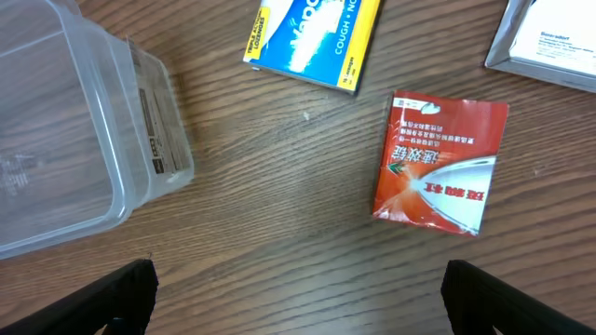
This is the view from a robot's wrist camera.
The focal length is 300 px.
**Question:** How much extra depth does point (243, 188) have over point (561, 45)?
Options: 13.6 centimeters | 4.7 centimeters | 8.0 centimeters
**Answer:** 8.0 centimeters

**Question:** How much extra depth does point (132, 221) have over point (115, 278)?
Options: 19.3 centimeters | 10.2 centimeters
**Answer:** 19.3 centimeters

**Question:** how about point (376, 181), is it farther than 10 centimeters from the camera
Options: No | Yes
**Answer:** Yes

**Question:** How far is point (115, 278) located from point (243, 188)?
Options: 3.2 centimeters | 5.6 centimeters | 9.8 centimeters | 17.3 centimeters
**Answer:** 17.3 centimeters

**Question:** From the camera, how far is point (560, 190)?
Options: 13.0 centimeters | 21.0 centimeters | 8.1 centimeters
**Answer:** 21.0 centimeters

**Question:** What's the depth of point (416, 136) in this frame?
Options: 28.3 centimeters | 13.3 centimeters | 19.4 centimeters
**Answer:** 19.4 centimeters

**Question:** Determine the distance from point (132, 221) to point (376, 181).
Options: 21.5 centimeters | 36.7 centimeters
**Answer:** 21.5 centimeters

